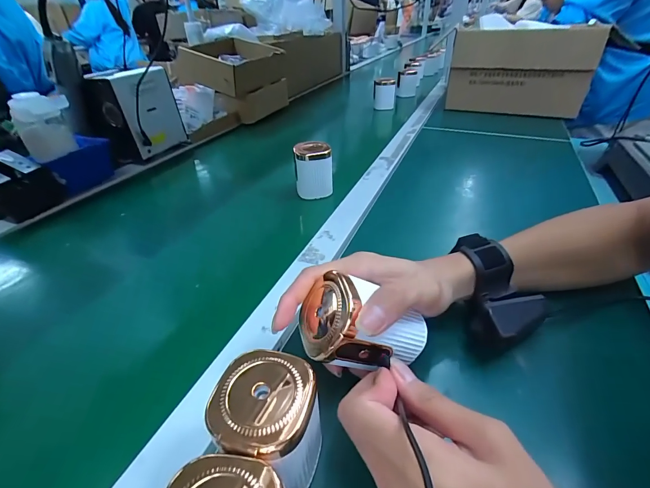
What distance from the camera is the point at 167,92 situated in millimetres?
631

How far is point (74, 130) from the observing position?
22.51 inches

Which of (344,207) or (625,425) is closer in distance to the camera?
(625,425)

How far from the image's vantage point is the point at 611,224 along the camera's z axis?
29.7 centimetres

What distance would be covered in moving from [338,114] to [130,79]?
598 mm

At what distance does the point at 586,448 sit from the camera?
22.8cm

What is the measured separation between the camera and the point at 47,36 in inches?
19.18

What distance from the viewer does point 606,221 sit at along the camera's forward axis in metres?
0.30

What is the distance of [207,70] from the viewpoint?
2.575 ft

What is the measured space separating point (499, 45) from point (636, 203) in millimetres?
599

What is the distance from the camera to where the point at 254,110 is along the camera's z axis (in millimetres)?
831

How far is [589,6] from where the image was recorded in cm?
77.3

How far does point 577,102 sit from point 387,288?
2.693 feet

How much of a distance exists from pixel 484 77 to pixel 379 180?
1.544 feet

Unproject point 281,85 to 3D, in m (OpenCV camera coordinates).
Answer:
(-0.119, -0.436, 0.892)

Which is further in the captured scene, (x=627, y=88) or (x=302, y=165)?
(x=627, y=88)

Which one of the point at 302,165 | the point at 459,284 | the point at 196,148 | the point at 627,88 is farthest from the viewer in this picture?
the point at 627,88

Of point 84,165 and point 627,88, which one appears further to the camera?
point 627,88

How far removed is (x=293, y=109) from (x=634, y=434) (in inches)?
37.40

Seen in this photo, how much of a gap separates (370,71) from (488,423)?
1714 mm

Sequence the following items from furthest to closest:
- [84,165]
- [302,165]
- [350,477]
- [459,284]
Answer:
[84,165], [302,165], [459,284], [350,477]

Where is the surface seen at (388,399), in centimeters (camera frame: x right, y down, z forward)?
(3.4, 8.3, 17.2)

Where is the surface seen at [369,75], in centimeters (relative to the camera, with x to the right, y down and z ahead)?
(21.6, -82.4, 157.7)
